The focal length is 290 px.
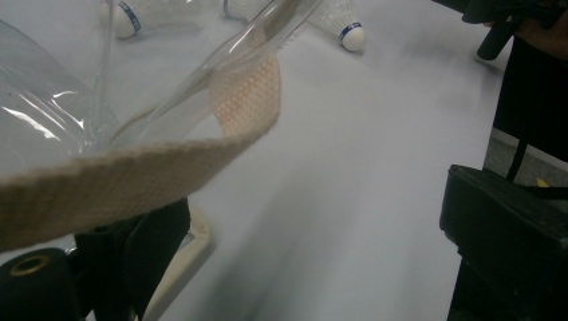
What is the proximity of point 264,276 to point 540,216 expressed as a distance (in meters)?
0.12

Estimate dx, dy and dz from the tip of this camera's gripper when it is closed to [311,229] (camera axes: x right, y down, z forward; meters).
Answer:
(0.007, 0.033, 0.059)

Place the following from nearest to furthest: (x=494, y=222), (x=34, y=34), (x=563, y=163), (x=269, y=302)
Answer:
1. (x=494, y=222)
2. (x=269, y=302)
3. (x=34, y=34)
4. (x=563, y=163)

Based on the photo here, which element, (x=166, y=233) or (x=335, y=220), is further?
(x=335, y=220)

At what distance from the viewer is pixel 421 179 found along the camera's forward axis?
21.7 centimetres

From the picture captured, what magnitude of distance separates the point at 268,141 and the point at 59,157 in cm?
12.8

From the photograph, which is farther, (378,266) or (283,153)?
(283,153)

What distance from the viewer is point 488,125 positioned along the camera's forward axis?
0.28 meters

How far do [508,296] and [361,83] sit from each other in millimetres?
244

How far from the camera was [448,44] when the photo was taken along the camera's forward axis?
384 millimetres

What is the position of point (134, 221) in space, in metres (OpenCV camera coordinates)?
(-0.035, 0.014, 0.067)

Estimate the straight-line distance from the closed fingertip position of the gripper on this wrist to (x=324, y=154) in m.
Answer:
0.10

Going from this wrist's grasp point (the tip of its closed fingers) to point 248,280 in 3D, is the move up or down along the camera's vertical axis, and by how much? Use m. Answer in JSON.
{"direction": "down", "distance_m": 0.053}

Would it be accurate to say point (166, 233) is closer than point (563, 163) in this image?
Yes

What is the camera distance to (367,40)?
1.139 feet

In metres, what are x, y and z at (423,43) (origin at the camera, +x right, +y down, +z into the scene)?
(0.180, -0.151, 0.372)

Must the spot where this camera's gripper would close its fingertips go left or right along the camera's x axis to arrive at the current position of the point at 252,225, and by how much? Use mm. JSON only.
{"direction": "left", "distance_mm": 28}

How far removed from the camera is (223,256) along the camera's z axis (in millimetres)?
152

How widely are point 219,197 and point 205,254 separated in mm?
36

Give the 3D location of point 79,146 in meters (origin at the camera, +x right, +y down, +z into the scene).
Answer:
(-0.126, -0.009, 0.178)

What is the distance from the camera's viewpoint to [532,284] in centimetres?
6.0

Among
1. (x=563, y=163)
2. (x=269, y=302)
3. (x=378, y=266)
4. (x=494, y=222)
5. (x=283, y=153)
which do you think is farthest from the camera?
(x=563, y=163)

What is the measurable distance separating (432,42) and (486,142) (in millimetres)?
181

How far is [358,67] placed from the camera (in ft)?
0.99

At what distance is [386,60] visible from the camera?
1.060ft

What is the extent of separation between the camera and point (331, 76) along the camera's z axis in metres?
0.28

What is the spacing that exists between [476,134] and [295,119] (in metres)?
0.17
